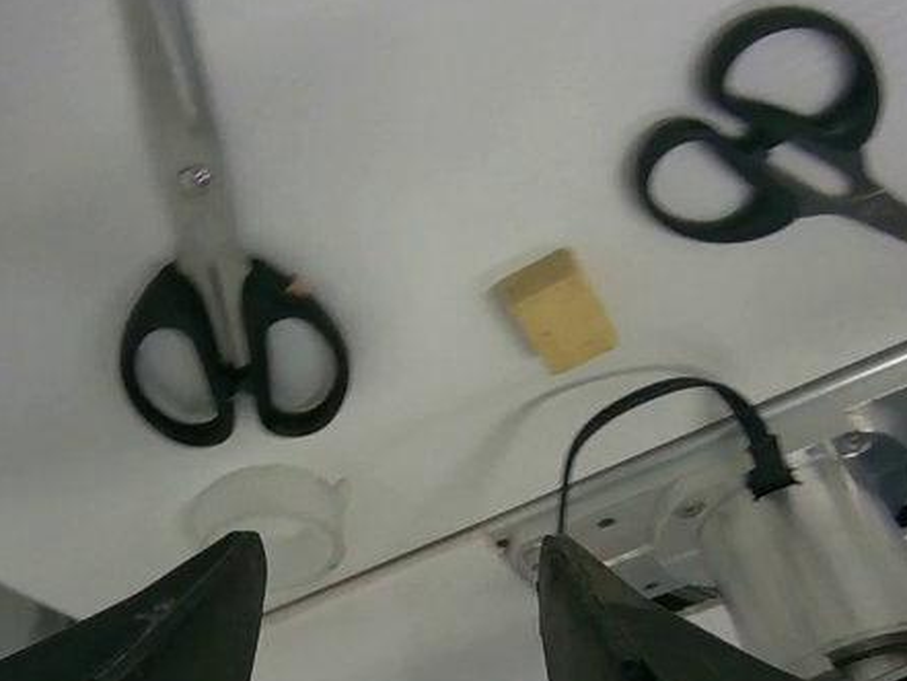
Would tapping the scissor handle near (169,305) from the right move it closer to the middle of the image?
No.
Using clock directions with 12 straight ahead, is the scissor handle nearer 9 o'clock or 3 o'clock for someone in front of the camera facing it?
3 o'clock.
